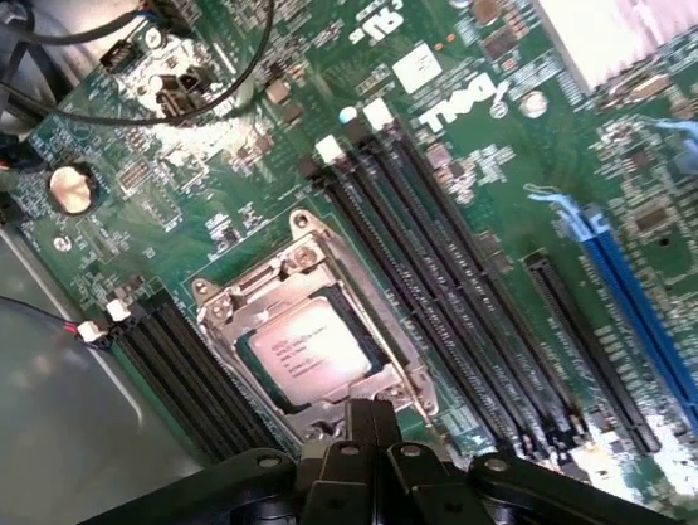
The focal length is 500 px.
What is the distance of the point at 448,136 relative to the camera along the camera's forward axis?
18.1 centimetres

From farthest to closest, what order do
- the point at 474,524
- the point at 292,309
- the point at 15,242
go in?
the point at 15,242 → the point at 292,309 → the point at 474,524

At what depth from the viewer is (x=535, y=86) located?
171 millimetres

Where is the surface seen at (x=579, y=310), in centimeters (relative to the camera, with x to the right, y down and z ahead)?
(8.5, 1.8, 18.5)

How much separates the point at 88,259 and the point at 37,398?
0.064m

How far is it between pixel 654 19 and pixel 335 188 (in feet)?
0.369

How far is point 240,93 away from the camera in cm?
19.0

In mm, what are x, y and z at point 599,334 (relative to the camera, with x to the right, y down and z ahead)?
(96, 27, 191)

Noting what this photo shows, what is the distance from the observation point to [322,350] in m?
0.206

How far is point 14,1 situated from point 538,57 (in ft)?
0.711

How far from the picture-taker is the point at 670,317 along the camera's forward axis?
0.185 meters

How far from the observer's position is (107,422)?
0.217 meters

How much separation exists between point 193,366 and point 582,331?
6.54 inches

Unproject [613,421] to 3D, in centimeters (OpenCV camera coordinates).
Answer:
(10.5, 6.3, 19.7)

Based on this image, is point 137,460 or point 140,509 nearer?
point 140,509

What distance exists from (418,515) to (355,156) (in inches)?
4.96

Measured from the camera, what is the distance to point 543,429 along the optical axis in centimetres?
20.0

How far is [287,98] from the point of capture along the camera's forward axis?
187 millimetres

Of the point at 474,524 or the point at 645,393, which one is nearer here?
the point at 474,524

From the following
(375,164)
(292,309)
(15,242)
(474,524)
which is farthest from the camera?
(15,242)

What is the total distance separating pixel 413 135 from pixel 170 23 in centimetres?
9.5

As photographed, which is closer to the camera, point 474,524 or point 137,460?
point 474,524

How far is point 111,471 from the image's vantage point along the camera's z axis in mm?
206
